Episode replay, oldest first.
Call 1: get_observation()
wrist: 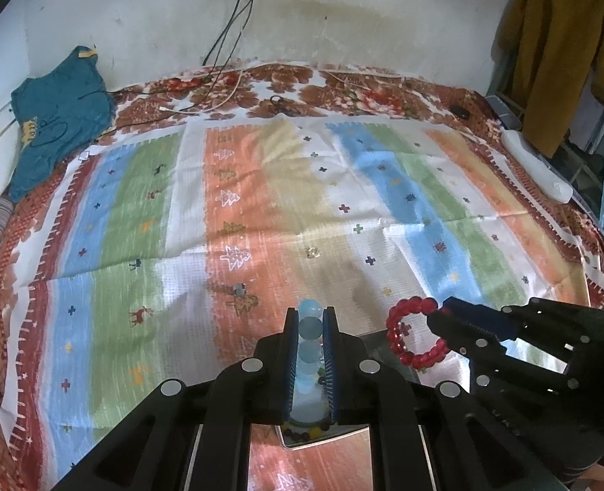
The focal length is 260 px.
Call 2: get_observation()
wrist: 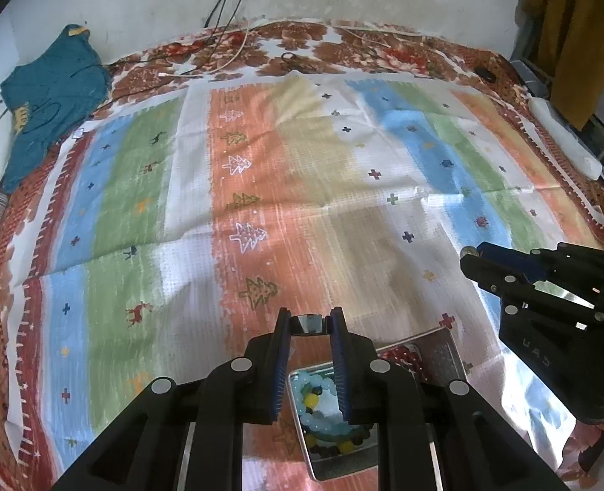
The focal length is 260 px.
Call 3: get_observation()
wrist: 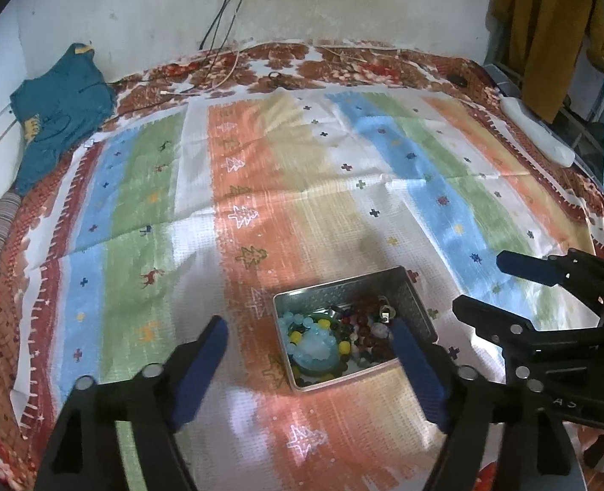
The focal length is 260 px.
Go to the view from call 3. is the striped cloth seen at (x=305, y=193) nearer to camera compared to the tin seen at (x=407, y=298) no
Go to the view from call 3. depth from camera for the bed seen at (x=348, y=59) about 757 mm
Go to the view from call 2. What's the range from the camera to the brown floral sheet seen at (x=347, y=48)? about 621 mm
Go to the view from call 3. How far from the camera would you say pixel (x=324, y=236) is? about 361 mm
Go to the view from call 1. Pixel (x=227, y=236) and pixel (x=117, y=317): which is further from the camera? pixel (x=227, y=236)
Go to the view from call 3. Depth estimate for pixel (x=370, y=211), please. about 386 mm
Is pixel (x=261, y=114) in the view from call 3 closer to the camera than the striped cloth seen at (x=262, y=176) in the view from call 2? no
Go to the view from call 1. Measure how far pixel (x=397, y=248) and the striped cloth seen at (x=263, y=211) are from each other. about 224 mm
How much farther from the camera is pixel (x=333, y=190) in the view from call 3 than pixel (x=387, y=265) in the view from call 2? 113 mm
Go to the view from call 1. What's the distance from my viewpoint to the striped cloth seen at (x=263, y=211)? about 424 mm
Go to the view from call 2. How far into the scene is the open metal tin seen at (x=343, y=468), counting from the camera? about 156 mm
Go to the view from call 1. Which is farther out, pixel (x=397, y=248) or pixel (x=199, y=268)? pixel (x=397, y=248)
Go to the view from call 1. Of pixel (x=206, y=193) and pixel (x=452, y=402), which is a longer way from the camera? pixel (x=206, y=193)
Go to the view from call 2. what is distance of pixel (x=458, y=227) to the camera about 322 mm
